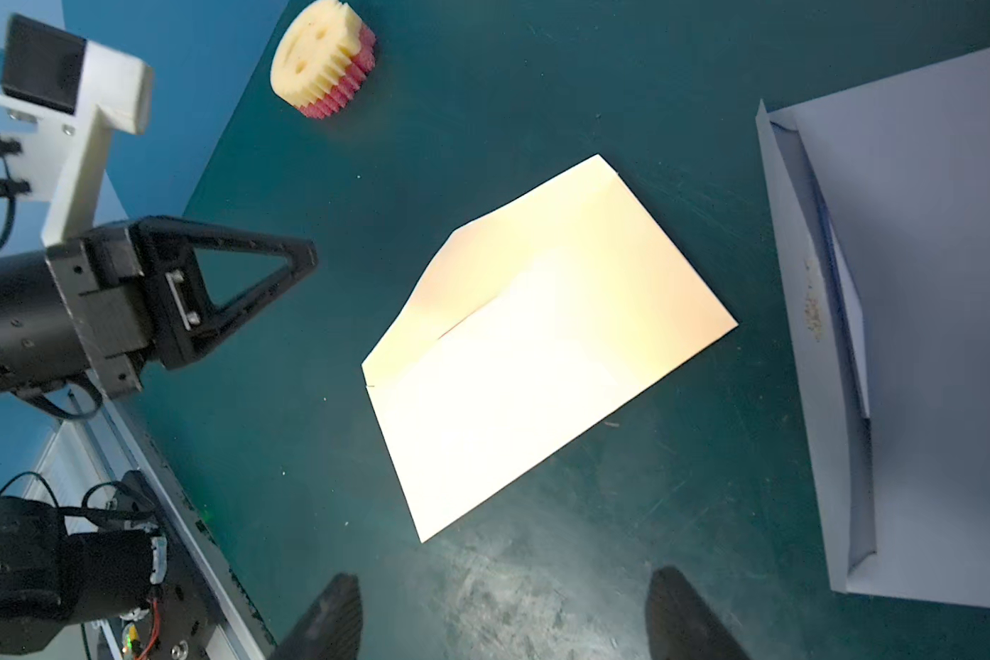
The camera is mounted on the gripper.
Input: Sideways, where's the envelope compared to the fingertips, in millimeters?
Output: Right 33 millimetres
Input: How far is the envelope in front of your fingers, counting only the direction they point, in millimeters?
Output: ~198 millimetres
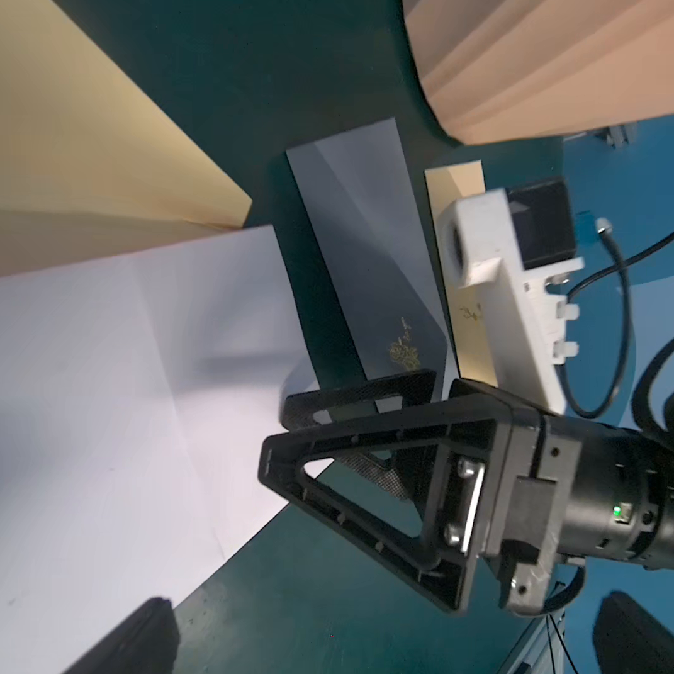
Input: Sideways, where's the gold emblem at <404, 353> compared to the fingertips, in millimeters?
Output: Right 11 millimetres
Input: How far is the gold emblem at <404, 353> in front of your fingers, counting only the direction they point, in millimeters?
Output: ~170 millimetres
